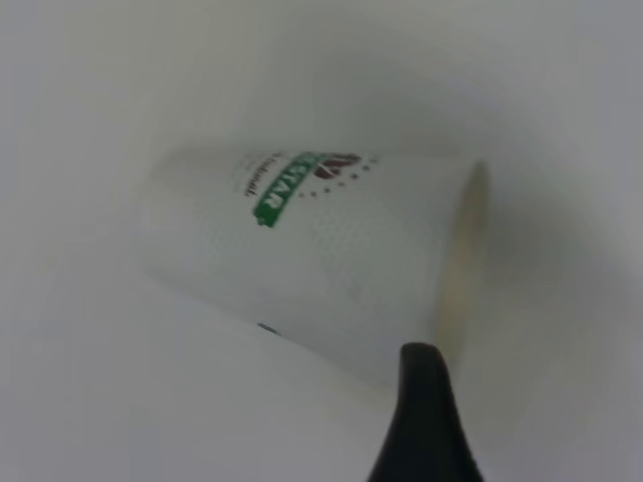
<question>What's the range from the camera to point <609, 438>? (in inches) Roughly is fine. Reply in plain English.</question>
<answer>In camera coordinates, point <609, 438> has a depth of 10 inches.</answer>
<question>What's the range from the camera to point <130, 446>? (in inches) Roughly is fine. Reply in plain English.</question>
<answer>In camera coordinates, point <130, 446> has a depth of 12 inches.</answer>
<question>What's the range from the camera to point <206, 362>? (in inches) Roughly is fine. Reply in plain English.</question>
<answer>In camera coordinates, point <206, 362> has a depth of 12 inches.</answer>
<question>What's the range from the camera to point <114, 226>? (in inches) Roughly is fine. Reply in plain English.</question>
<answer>In camera coordinates, point <114, 226> has a depth of 12 inches.</answer>
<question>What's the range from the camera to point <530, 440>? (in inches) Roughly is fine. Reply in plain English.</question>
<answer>In camera coordinates, point <530, 440> has a depth of 10 inches.</answer>
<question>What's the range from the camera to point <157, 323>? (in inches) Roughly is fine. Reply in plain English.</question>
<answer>In camera coordinates, point <157, 323> has a depth of 12 inches.</answer>
